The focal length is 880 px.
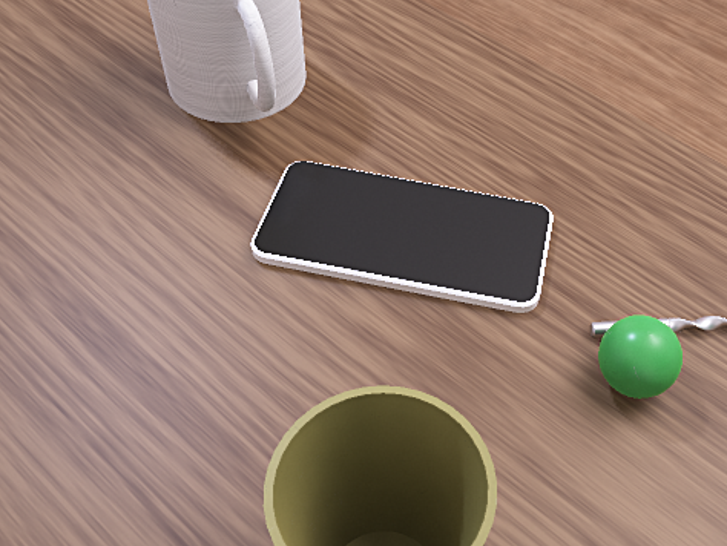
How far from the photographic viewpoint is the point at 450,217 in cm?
49.1

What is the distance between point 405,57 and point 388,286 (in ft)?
0.66

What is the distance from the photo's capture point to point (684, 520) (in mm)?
384

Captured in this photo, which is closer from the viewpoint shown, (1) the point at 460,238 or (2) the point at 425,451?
(2) the point at 425,451

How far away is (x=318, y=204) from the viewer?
1.637ft

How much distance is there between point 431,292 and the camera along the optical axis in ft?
1.52

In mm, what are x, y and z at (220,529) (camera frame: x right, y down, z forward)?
(-61, 110, 391)

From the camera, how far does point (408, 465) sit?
13.61 inches

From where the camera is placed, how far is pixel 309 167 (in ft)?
1.70

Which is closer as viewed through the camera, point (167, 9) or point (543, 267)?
point (543, 267)

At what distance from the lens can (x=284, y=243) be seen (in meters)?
0.48

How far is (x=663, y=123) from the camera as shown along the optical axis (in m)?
1.70

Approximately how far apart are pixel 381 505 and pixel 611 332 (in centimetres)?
13.6

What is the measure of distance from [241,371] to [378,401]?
13.6 centimetres

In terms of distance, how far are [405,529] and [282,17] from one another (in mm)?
301

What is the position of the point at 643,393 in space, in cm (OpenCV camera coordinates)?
(13.1, 5.7, 40.4)
